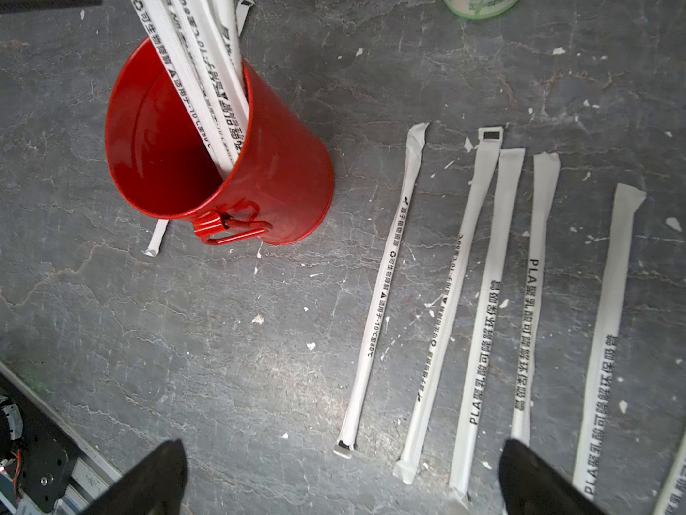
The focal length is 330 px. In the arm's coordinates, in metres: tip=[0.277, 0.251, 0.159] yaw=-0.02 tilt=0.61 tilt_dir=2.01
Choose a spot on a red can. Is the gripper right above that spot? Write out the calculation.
Red can: at (272, 201)
Going straight down, the gripper lands at: (409, 362)
Error right in the image ≈ -0.069 m
Error up in the image ≈ 0.095 m
Image right, in the arm's axes = (cos(yaw), sin(yaw)) = (cos(-0.02), sin(-0.02)) = (1.000, -0.020)
Image up, in the arm's axes = (-sin(yaw), cos(yaw)) = (0.020, 1.000)
Move = error right × image right + error up × image up = -0.069 × (1.000, -0.020) + 0.095 × (0.020, 1.000) = (-0.067, 0.096) m
New position = tip + move = (0.277, 0.251) + (-0.067, 0.096) = (0.210, 0.347) m
Distance to move = √((-0.067)² + 0.096²) = 0.117 m
Lined up (within 0.02 m)? 0.117 ≥ 0.02, so no
